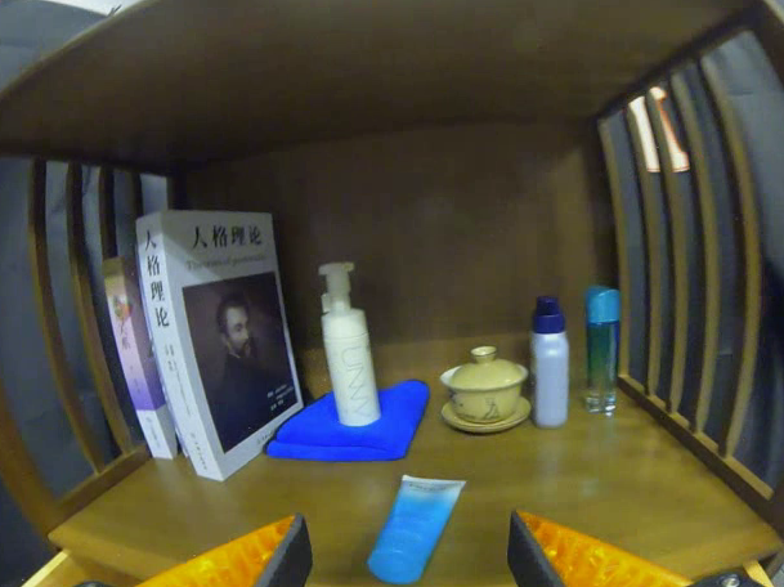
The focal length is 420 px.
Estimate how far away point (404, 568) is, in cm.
19.7
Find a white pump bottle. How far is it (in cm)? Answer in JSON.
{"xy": [344, 318], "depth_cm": 39.8}
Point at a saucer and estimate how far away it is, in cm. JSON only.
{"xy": [458, 421], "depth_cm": 39.1}
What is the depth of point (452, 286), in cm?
48.0
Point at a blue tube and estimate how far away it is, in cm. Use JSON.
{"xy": [395, 573], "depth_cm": 19.7}
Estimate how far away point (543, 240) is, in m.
0.452
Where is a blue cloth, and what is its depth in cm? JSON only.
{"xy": [316, 438], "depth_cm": 38.0}
